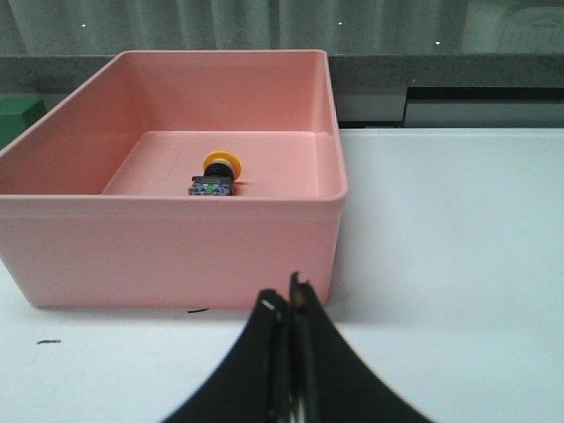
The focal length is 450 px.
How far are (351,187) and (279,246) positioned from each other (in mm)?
201

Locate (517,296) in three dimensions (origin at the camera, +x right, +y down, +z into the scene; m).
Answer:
(0.174, 0.062, 0.338)

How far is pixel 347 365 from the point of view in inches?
3.08

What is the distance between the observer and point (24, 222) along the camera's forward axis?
0.28 meters

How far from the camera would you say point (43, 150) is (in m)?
0.36

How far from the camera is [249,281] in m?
0.31

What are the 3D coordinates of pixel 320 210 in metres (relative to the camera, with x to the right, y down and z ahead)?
(0.023, -0.001, 0.265)

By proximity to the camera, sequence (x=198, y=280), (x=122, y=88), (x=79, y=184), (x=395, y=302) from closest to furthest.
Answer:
(x=198, y=280), (x=395, y=302), (x=79, y=184), (x=122, y=88)

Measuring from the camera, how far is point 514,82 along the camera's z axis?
53.9 centimetres

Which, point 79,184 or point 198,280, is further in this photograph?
point 79,184

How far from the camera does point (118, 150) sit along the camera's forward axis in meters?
0.49

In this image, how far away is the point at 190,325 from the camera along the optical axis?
317 millimetres

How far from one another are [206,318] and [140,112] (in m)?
0.33

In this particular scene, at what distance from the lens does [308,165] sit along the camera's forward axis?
49.7cm

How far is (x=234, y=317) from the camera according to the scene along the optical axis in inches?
12.68

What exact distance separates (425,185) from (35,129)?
0.36 meters

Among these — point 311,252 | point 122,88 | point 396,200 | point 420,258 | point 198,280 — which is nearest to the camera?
point 311,252

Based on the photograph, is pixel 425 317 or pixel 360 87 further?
pixel 360 87

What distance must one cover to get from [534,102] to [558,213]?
208mm

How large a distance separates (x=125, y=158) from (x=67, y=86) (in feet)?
0.46

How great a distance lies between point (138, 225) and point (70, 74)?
0.37 metres

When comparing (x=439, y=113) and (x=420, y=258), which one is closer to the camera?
(x=420, y=258)

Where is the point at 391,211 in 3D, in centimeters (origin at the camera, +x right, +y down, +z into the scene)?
(10.4, -0.1, 42.9)
